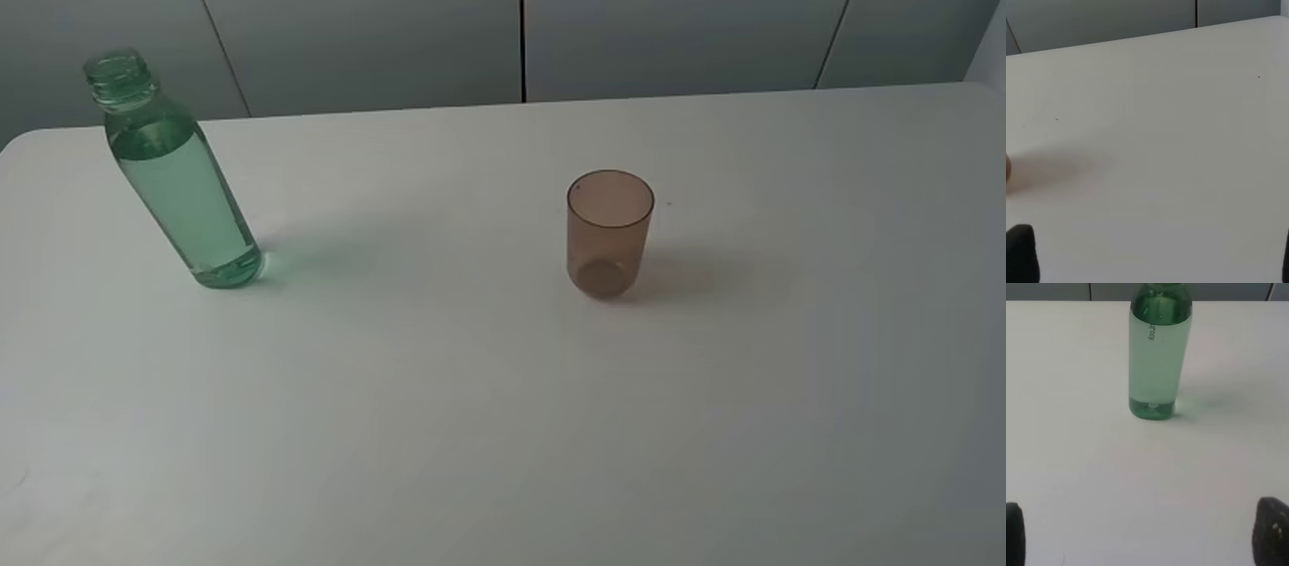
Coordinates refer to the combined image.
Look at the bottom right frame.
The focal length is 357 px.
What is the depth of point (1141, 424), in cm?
46.0
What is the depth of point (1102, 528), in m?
0.371
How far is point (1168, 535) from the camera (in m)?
0.368
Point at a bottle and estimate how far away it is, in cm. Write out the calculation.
Pixel: (1157, 365)
Edge pixels: (1128, 350), (1185, 352)
Size in pixels = √((1185 − 1128)² + (352 − 350)²) = 57 px
Actual size ≈ 6.1 cm
Distance = focal length × actual size ÷ size in pixels = 357 × 6.1 ÷ 57 = 38.2 cm
